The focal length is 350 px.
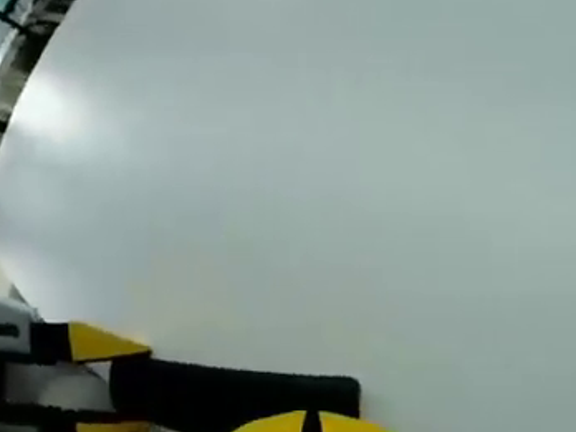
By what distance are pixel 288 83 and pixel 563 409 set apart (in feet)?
0.684

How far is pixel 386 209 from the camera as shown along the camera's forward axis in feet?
0.474

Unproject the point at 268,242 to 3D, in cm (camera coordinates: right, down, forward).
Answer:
(-0.9, 1.3, 16.8)

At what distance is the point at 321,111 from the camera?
0.174 metres

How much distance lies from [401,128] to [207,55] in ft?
0.525

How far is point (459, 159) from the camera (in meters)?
0.135

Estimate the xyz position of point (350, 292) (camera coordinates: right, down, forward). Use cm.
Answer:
(2.6, 3.2, 14.2)

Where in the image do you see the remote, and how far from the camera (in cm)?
(222, 396), 13.6 cm

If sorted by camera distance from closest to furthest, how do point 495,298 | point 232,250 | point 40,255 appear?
point 495,298
point 232,250
point 40,255

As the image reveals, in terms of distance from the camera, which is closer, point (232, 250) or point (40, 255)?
point (232, 250)

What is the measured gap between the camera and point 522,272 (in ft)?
0.365

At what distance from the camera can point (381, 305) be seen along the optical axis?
13.5 cm

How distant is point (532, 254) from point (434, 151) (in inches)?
2.37

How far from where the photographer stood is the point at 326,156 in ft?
0.542

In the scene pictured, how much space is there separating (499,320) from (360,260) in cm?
6.3

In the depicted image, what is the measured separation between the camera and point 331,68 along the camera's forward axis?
0.179 metres

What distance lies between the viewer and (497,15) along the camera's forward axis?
0.141 meters

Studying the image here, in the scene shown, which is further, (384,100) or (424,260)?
(384,100)
